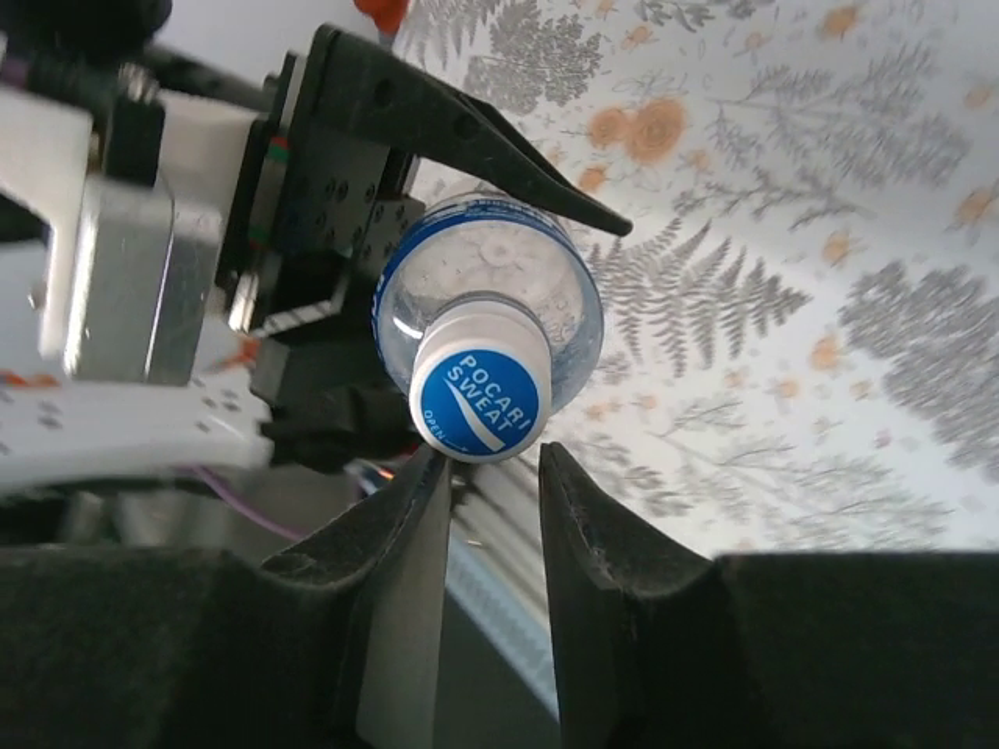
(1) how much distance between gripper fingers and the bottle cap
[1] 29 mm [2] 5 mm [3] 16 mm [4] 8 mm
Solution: 1
